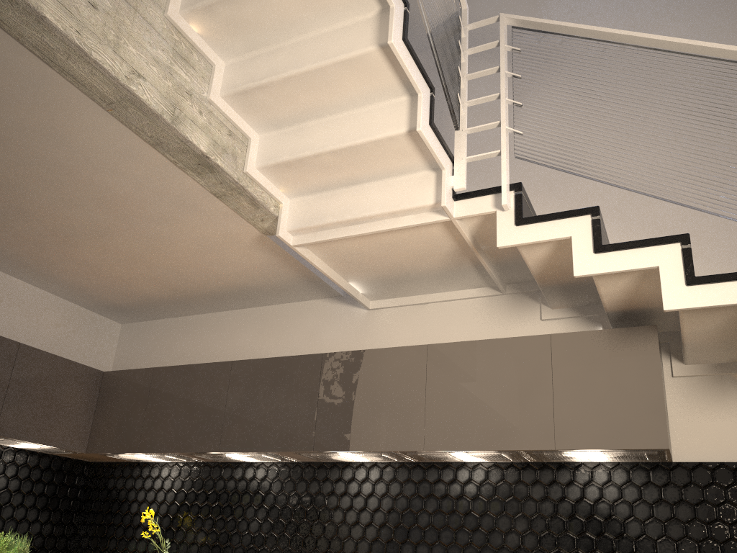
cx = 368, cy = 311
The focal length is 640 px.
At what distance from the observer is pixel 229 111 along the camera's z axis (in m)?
2.74

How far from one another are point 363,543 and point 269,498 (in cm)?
66

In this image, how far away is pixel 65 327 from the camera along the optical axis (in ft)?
14.2

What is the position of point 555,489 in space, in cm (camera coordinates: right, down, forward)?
(88, 84, 300)

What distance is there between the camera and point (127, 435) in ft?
12.6

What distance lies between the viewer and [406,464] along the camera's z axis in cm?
337

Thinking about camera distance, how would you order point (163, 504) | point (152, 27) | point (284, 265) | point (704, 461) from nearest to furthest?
1. point (152, 27)
2. point (704, 461)
3. point (284, 265)
4. point (163, 504)

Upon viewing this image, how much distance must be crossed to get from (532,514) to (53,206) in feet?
8.99

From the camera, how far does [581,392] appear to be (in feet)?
9.08

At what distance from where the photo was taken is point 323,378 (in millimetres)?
3375

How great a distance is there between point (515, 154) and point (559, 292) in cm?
79

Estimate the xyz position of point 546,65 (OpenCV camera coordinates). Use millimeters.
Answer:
(763, -1052, 2729)

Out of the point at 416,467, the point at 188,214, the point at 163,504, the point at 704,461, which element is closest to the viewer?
the point at 704,461

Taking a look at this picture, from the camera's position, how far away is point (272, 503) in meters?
3.64

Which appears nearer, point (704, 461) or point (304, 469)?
point (704, 461)

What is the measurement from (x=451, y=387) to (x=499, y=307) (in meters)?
0.65

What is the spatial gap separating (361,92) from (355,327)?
1.58 meters

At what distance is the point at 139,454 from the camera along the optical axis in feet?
12.5

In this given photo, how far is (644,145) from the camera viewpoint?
2.40 meters

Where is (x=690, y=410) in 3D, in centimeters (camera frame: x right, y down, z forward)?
(146, 45, 288)

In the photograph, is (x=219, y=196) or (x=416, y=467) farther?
(x=416, y=467)

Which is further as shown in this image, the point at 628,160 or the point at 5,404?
the point at 5,404

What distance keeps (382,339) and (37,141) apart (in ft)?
6.59
